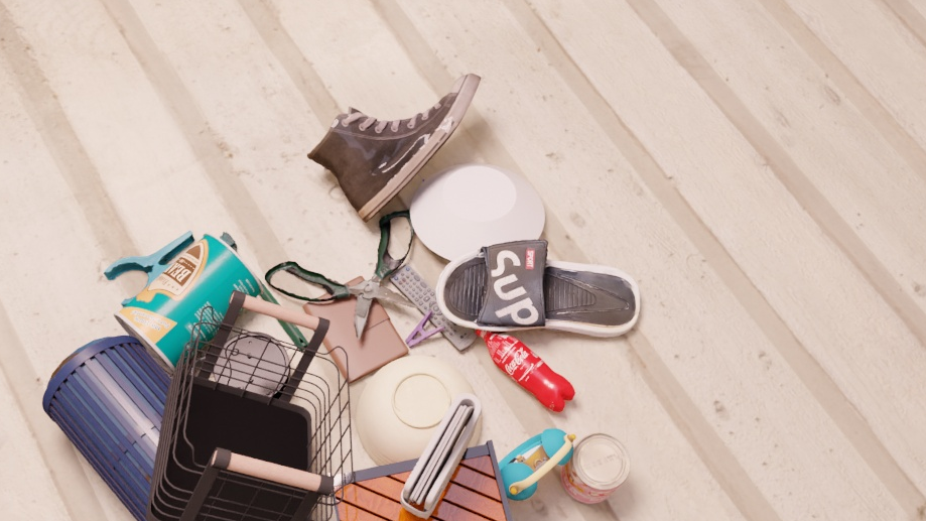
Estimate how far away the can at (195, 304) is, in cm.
109.6
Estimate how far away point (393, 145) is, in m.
1.127
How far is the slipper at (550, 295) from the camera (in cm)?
111.9
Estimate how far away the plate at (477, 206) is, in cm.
118.2
